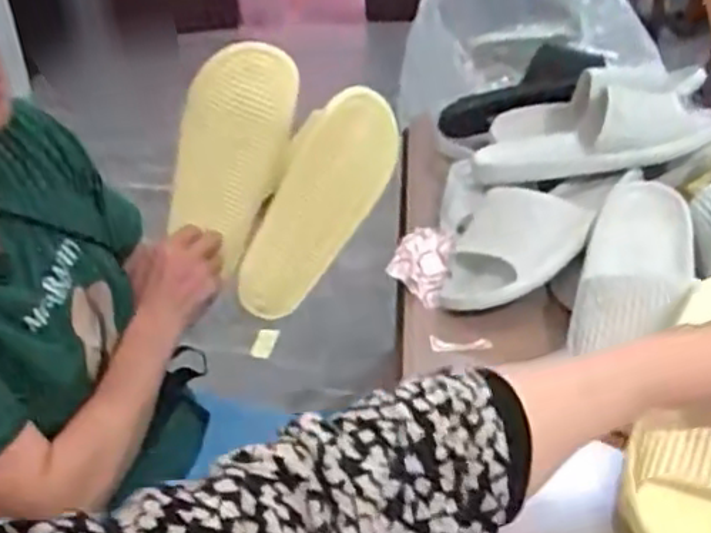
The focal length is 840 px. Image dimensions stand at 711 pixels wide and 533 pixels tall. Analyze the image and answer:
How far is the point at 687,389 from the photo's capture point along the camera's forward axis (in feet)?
1.503

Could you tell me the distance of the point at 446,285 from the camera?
0.878 m

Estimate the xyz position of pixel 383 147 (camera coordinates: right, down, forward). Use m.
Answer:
(0.031, -0.121, 0.911)

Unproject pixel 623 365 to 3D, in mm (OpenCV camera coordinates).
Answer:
(143, 53, 439)

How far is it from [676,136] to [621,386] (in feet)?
1.770

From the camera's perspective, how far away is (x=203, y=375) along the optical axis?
3.360 feet

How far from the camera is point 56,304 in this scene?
80.6cm

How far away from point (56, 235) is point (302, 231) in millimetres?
251

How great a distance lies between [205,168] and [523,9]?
1195mm

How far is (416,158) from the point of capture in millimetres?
1450

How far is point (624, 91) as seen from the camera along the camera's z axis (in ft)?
3.184

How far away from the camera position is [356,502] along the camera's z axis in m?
0.320

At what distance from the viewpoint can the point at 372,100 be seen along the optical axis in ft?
2.946

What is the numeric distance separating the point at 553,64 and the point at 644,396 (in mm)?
755

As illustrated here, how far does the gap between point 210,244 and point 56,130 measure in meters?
0.199

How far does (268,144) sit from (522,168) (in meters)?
0.277

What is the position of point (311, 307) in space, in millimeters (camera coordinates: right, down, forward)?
(-122, 121, 2369)

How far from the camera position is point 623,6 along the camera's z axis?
1817 mm
